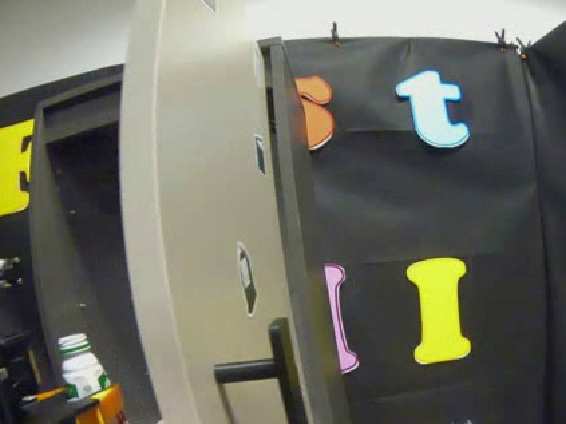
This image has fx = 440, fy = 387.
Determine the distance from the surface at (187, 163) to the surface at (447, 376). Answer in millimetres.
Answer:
962 millimetres
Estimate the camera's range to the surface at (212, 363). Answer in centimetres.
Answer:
15.2 centimetres
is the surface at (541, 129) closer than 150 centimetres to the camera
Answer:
Yes
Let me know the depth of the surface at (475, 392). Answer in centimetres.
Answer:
88.2 centimetres
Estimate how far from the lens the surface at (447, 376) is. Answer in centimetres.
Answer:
89.9 centimetres
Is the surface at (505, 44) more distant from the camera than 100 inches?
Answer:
No
